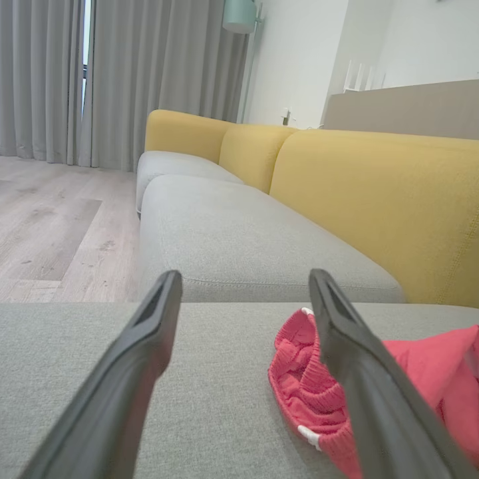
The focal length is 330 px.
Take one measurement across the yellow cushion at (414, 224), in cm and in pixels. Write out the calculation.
Physical size ≈ 40.0 cm
Edge pixels: (404, 290), (428, 137)
Size in pixels = √((428 - 404)² + (290 - 137)²) = 155 px
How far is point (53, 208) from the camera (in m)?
1.797
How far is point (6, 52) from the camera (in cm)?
272.1
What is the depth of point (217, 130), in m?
2.581
